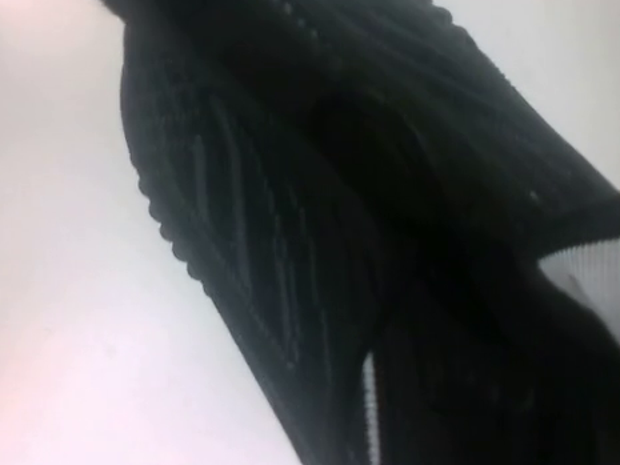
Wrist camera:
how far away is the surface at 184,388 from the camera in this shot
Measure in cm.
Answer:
38.8cm.
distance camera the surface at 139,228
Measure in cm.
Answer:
41.7cm.
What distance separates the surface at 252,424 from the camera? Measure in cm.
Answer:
37.9cm.
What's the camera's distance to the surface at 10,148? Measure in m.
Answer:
0.441m.
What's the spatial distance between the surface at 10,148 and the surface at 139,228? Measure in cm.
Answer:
9.1cm.
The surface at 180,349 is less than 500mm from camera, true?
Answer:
Yes.
